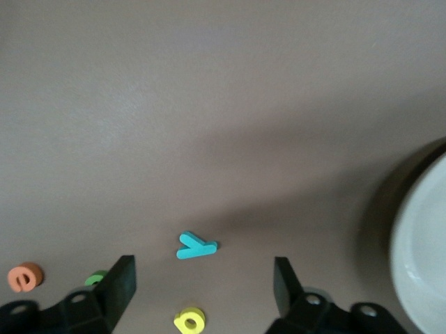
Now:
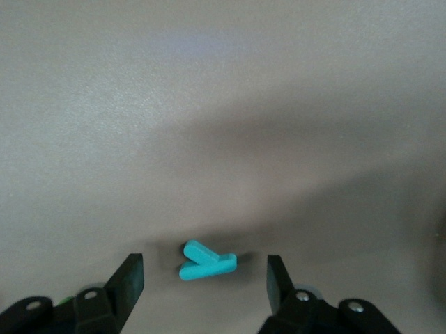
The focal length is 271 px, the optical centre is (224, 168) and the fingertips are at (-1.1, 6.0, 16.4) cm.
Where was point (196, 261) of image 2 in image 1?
[188, 246]
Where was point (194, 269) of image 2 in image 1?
[186, 251]
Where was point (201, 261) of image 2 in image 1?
[192, 246]
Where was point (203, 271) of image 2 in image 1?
[193, 252]
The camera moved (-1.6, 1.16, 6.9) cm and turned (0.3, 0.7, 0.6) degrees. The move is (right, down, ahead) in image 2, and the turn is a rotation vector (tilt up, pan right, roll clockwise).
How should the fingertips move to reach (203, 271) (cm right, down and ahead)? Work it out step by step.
In image 1: (193, 252)
Lens distortion: small
Without the rotation = (193, 252) rotated by (-0.3, -0.7, -0.6) degrees = (190, 254)
Disparity in y = 254 - 271 = -17 px
Pixels from centre = 254 - 168 = 86 px
Depth = (focal length * move down - pixels from centre * move ahead) / disparity = (271 * 1.16 - 86 * 6.9) / (-17) = (314.36 - 593.4) / (-17) = -279.04 / (-17) = 16.4 cm
Right of the camera = (x - centre x) * depth / focal length = (203 - 224) * 16.4 / 271 = -1.3 cm
Down from the camera = (y - centre y) * depth / focal length = (271 - 168) * 16.4 / 271 = 6.2 cm
Offset = (right, down, depth) - fingertips = (-1.3, 6.2, 16.4) - (-1.1, 6.0, 16.4) = (-0.2, 0.2, 0.0) cm
Would the fingertips close on that exact spot? yes
